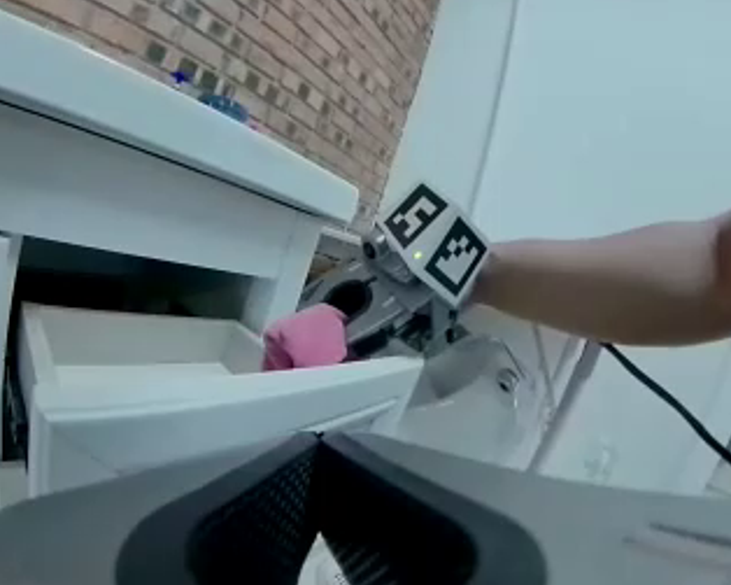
estimated 3D distance, the drawer at (206, 383) to the cloth at (301, 341) (millimeters): 119
greater camera distance (the cloth at (301, 341), the drawer at (206, 383)): cloth
measured depth of the spot at pixel (380, 175) (millimeters): 1344
